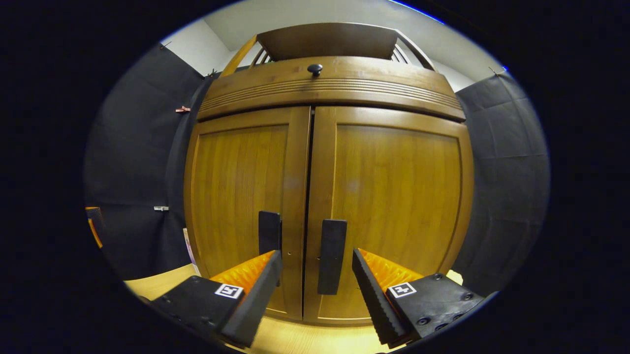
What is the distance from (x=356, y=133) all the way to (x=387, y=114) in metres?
0.06

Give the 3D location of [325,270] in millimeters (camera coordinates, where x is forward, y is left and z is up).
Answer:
(176, -12, -133)

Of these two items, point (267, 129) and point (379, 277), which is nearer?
point (379, 277)

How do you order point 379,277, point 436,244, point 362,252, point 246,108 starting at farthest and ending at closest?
1. point 246,108
2. point 436,244
3. point 362,252
4. point 379,277

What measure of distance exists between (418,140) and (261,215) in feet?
0.80

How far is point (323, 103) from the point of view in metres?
0.21

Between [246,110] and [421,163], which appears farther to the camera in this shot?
[246,110]

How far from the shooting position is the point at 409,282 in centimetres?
6.4

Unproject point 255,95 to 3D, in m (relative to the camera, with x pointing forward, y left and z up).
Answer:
(0.229, 0.109, 0.173)

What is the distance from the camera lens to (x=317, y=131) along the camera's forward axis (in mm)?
210

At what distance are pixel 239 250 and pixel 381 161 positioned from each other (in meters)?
0.28

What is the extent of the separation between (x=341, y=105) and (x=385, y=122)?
7.3cm

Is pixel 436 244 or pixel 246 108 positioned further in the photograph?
pixel 246 108

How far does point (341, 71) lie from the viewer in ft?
0.70

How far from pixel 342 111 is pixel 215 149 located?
22.6cm

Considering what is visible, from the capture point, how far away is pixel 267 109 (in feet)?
0.76

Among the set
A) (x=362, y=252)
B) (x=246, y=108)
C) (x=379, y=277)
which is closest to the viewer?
(x=379, y=277)

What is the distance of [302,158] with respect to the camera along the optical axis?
0.21m

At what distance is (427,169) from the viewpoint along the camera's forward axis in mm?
183

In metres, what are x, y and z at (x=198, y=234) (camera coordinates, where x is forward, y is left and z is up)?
(0.237, 0.237, -0.122)

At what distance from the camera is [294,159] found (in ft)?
0.71

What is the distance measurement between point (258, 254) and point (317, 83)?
1.096 ft

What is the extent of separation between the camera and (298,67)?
0.23 meters
